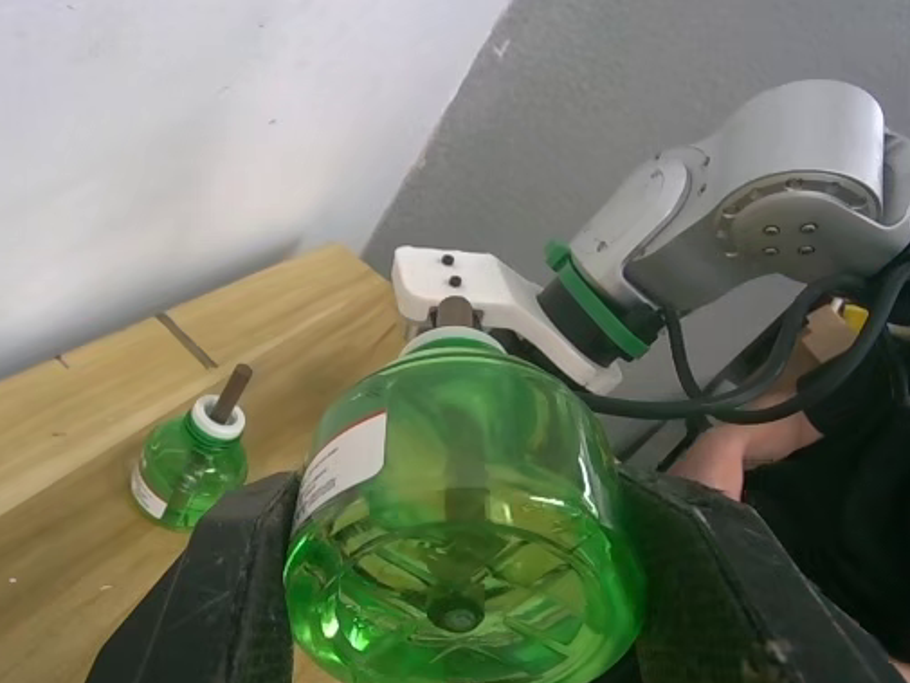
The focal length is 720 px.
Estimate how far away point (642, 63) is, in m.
0.65
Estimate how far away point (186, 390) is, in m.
0.37
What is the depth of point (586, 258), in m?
0.30
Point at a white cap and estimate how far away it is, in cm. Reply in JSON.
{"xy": [227, 431], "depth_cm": 28.5}
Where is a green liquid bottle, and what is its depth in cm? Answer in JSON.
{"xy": [464, 577], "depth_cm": 8.2}
